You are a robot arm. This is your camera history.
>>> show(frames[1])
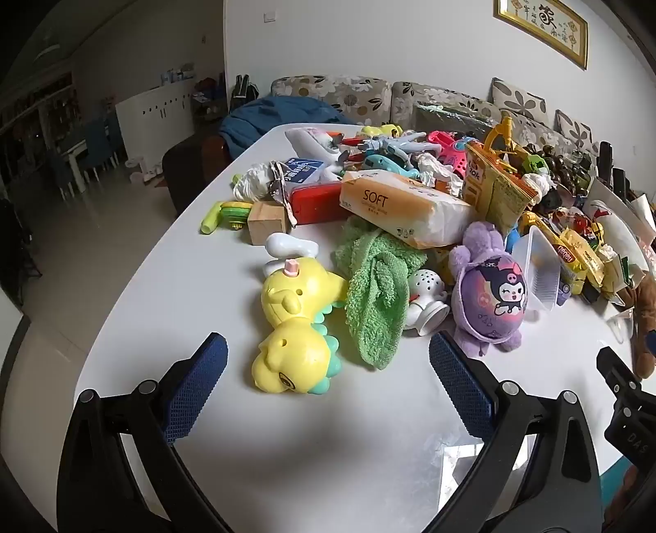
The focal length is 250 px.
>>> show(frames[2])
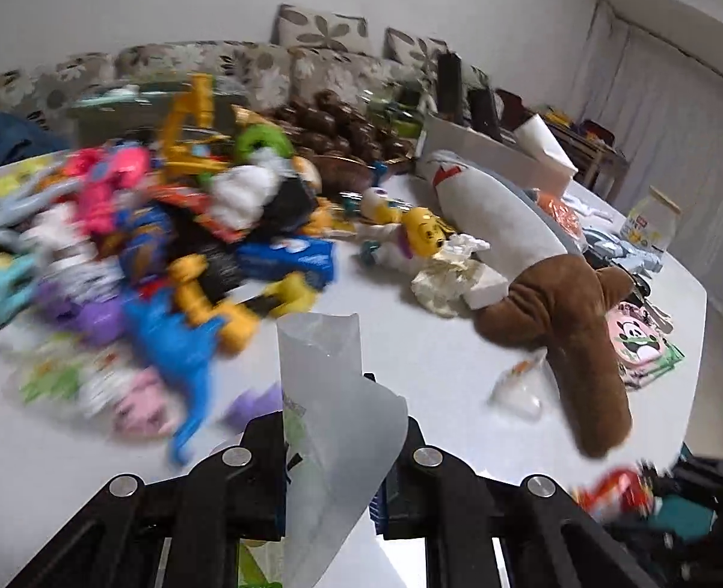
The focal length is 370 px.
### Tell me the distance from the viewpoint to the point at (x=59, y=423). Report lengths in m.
0.153 metres

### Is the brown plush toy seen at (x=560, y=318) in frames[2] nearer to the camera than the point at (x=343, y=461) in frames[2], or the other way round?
the point at (x=343, y=461) in frames[2]

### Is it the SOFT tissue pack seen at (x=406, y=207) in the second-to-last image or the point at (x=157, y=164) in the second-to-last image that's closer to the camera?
the SOFT tissue pack seen at (x=406, y=207) in the second-to-last image

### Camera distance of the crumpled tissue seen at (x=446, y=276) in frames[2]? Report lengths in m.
0.312 metres

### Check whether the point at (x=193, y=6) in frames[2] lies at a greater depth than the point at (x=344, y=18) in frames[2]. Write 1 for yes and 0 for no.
0

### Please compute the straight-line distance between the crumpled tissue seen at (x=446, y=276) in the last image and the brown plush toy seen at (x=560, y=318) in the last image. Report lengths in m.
0.110 metres

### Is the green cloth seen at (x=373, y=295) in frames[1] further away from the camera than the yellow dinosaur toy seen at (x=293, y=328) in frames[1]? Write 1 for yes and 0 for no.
1

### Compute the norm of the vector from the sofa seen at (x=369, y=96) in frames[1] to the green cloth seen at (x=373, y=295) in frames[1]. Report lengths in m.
1.583 metres

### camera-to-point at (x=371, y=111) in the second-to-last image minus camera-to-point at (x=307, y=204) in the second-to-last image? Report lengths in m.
1.092 metres

